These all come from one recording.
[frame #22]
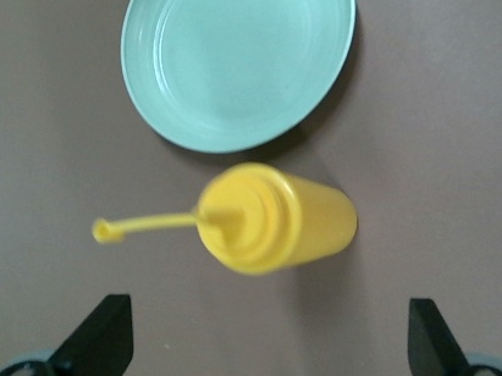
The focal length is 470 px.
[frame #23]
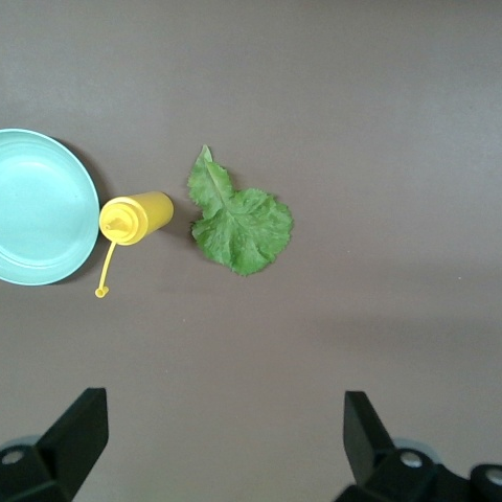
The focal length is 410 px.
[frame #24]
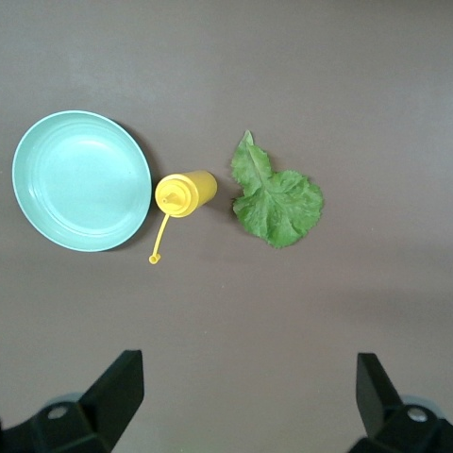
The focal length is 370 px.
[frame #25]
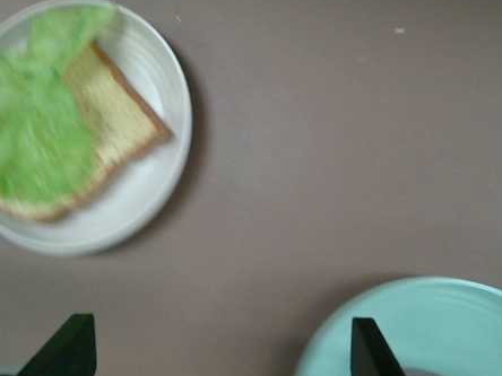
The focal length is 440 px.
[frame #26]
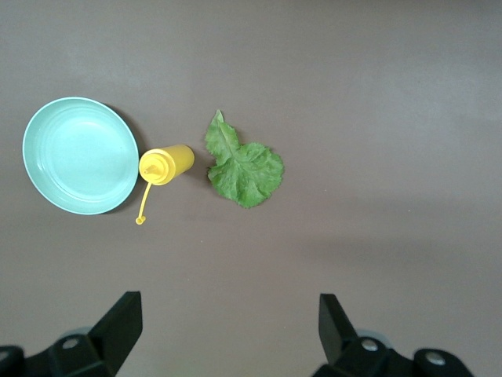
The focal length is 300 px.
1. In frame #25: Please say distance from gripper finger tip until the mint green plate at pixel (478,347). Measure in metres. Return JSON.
{"estimate_m": 0.226}
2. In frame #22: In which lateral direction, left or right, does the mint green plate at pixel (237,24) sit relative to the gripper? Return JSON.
{"estimate": "left"}
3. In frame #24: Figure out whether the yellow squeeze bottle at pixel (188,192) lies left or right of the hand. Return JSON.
{"estimate": "left"}
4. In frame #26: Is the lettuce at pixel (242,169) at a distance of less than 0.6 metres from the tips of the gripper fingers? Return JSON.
{"estimate": true}
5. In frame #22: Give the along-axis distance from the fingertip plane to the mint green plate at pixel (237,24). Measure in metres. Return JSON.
{"estimate_m": 0.237}
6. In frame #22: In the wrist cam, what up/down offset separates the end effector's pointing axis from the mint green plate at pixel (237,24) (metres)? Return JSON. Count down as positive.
{"down_m": -0.124}
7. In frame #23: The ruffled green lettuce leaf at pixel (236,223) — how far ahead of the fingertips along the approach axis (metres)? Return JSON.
{"estimate_m": 0.369}
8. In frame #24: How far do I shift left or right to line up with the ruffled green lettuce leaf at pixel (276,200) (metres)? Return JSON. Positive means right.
{"right_m": 0.014}
